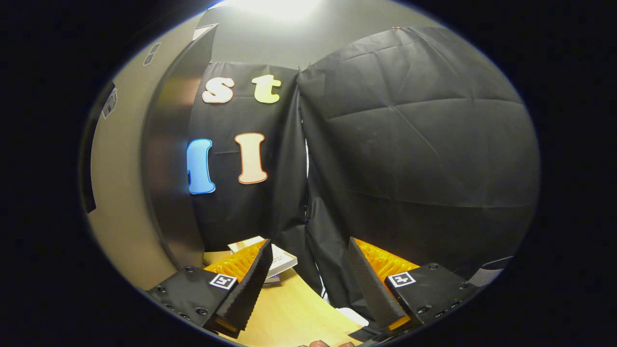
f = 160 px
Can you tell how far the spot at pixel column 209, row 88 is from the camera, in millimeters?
584 mm or so.

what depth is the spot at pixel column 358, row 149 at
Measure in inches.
22.2 in from the camera.

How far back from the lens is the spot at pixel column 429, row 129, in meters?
It's about 0.329 m away.

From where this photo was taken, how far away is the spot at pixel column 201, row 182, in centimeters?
Estimated at 59.1 cm.

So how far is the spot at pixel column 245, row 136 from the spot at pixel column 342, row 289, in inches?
Around 48.2 in, point to point.

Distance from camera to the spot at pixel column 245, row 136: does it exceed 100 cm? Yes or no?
No

